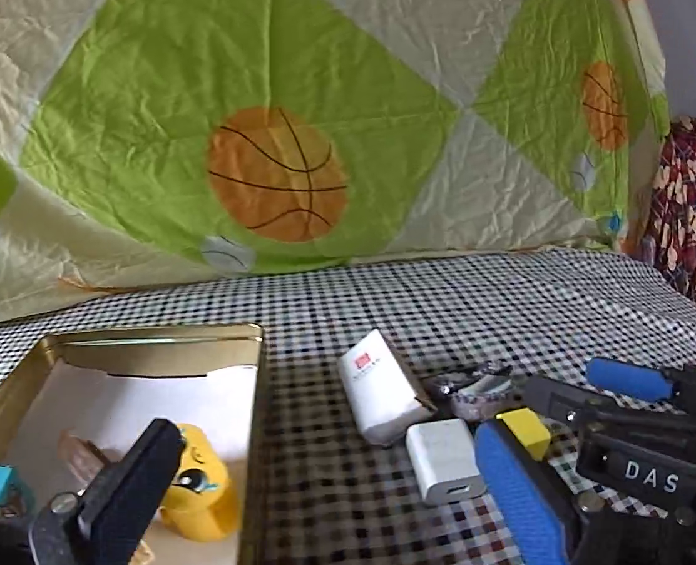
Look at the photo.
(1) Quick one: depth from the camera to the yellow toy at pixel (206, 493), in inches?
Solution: 5.7 in
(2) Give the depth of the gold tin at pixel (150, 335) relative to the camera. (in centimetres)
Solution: 26.3 cm
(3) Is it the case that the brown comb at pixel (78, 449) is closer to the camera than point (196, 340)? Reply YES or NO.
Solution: YES
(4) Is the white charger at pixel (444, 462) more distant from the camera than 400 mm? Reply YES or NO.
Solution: NO
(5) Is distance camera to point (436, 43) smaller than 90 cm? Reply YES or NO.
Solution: YES
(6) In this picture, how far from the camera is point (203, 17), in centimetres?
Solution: 31.0 cm
